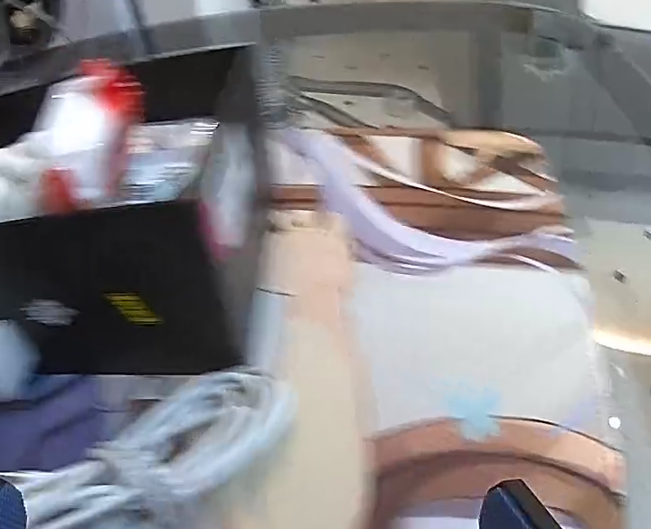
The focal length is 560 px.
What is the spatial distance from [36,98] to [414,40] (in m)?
0.345

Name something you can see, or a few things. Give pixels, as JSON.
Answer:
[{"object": "coiled white cable", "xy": [137, 502]}]

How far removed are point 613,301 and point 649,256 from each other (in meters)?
0.040

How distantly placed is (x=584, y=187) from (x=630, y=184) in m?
0.031

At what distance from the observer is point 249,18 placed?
526mm

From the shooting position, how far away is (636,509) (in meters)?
0.139

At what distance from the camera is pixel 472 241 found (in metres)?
0.232

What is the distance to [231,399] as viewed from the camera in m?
0.175

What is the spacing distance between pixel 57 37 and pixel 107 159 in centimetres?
114.9

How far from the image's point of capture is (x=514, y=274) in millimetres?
216

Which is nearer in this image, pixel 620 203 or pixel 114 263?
pixel 114 263

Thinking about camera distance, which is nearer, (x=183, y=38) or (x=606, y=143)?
(x=606, y=143)

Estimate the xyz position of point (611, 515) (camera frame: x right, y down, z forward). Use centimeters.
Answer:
(8.9, 7.1, 13.8)

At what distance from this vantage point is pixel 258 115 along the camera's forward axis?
8.87 inches

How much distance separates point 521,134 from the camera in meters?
0.302

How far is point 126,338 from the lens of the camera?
0.177 meters

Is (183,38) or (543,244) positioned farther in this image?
(183,38)

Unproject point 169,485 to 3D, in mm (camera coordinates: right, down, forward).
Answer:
(-44, 64, 147)
